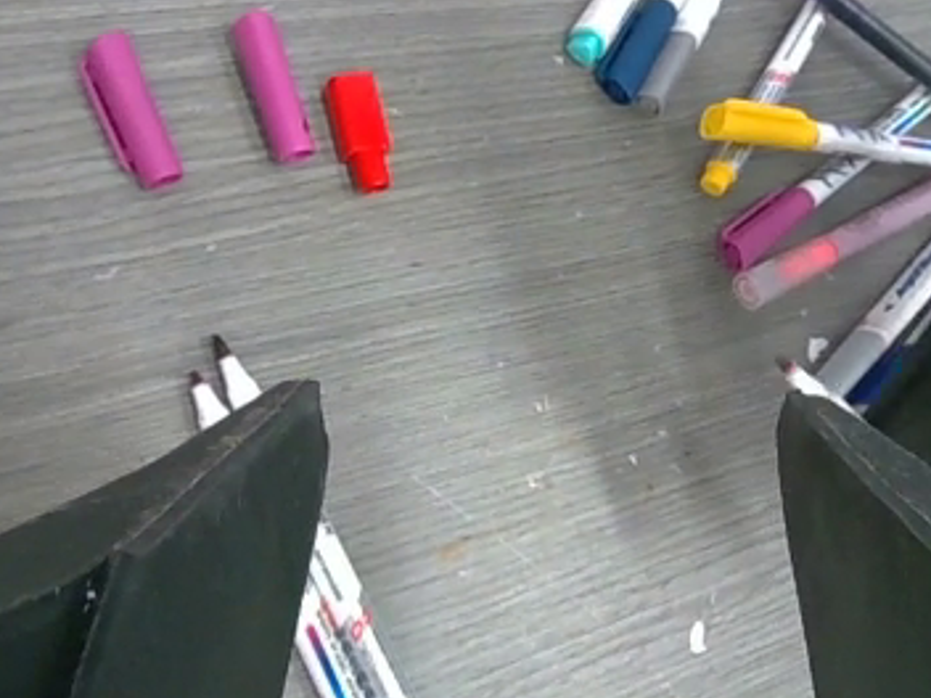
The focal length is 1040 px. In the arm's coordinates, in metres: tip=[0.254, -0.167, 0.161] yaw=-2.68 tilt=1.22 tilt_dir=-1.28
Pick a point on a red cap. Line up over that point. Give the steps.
Red cap: at (355, 96)
Spot straight below the gripper: (325, 501)
Offset right in the picture ≈ -0.004 m
Offset up in the picture ≈ 0.111 m
Picture right, in the arm's axes = (cos(yaw), sin(yaw)) = (cos(-2.68), sin(-2.68)) = (-0.895, -0.445)
Picture up, in the arm's axes = (-sin(yaw), cos(yaw)) = (0.445, -0.895)
Move = offset right * picture right + offset up * picture up = -0.004 * (-0.895, -0.445) + 0.111 * (0.445, -0.895) = (0.053, -0.098) m
Target = tip + move = (0.254, -0.167) + (0.053, -0.098) = (0.307, -0.265) m
Length of the move = sqrt(0.053^2 + (-0.098)^2) = 0.111 m
Already lined up (within 0.02 m)? 0.111 >= 0.02, so no
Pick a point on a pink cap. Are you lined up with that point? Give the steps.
Pink cap: at (255, 35)
Spot straight below the gripper: (325, 501)
Offset right in the picture ≈ -0.032 m
Offset up in the picture ≈ 0.123 m
Picture right, in the arm's axes = (cos(yaw), sin(yaw)) = (cos(-2.68), sin(-2.68)) = (-0.895, -0.445)
Picture up, in the arm's axes = (-sin(yaw), cos(yaw)) = (0.445, -0.895)
Move = offset right * picture right + offset up * picture up = -0.032 * (-0.895, -0.445) + 0.123 * (0.445, -0.895) = (0.083, -0.096) m
Target = tip + move = (0.254, -0.167) + (0.083, -0.096) = (0.337, -0.263) m
Length of the move = sqrt(0.083^2 + (-0.096)^2) = 0.127 m
Lined up (within 0.02 m)? 0.127 >= 0.02, so no
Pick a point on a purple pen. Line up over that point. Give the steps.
Purple pen: at (890, 43)
Spot straight below the gripper: (325, 501)
Offset right in the picture ≈ 0.189 m
Offset up in the picture ≈ 0.173 m
Picture right, in the arm's axes = (cos(yaw), sin(yaw)) = (cos(-2.68), sin(-2.68)) = (-0.895, -0.445)
Picture up, in the arm's axes = (-sin(yaw), cos(yaw)) = (0.445, -0.895)
Move = offset right * picture right + offset up * picture up = 0.189 * (-0.895, -0.445) + 0.173 * (0.445, -0.895) = (-0.092, -0.239) m
Target = tip + move = (0.254, -0.167) + (-0.092, -0.239) = (0.162, -0.406) m
Length of the move = sqrt((-0.092)^2 + (-0.239)^2) = 0.256 m
Already lined up (within 0.02 m)? 0.256 >= 0.02, so no
